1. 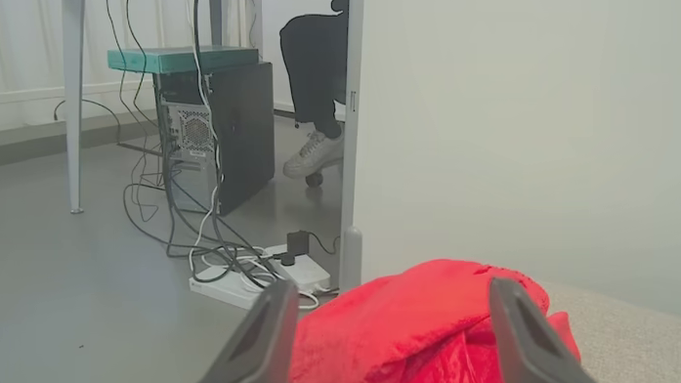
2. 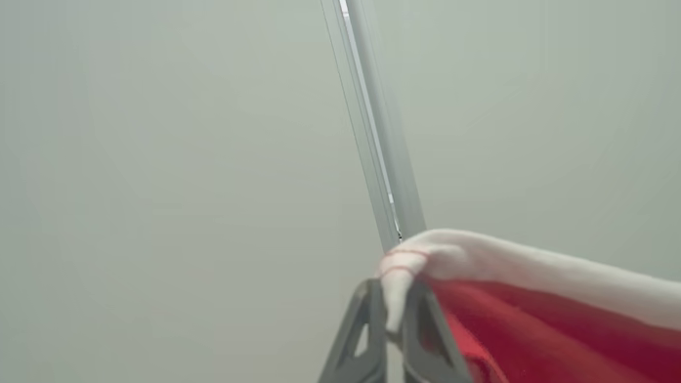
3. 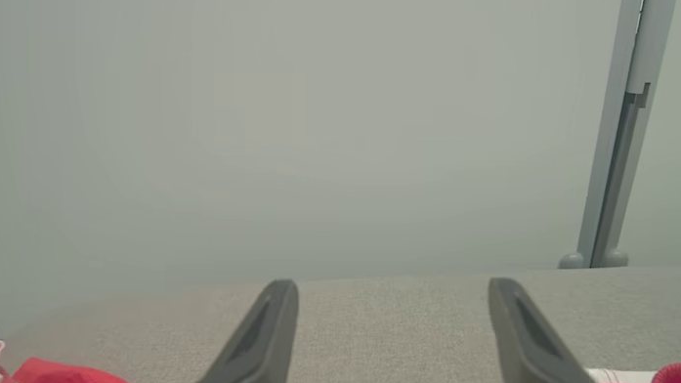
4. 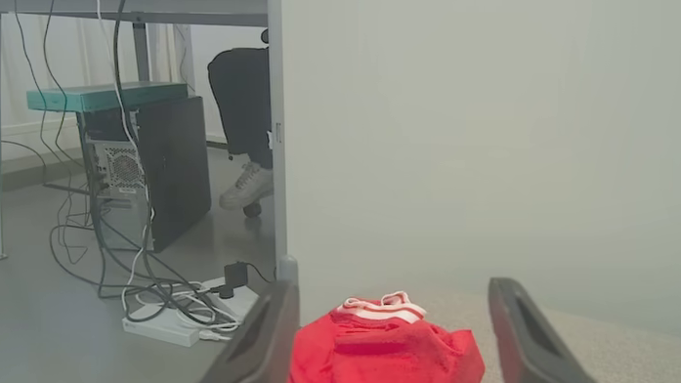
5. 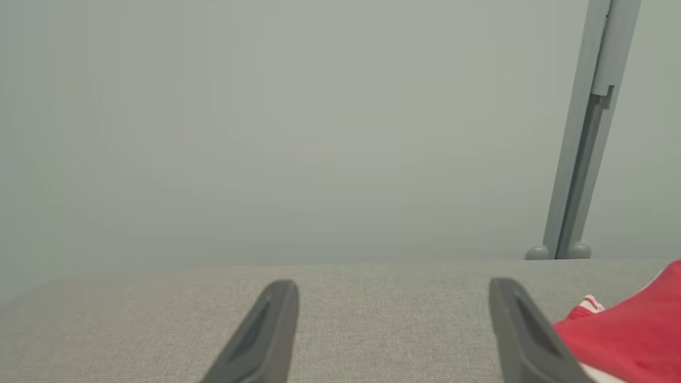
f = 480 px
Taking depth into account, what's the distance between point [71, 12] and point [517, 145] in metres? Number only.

0.61

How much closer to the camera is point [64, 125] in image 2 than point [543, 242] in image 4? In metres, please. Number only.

0.18

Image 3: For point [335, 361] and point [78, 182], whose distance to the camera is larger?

point [78, 182]

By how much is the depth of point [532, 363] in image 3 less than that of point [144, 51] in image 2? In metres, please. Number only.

0.53

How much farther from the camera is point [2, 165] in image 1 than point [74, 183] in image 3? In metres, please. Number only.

1.28

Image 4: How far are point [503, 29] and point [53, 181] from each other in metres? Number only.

2.23

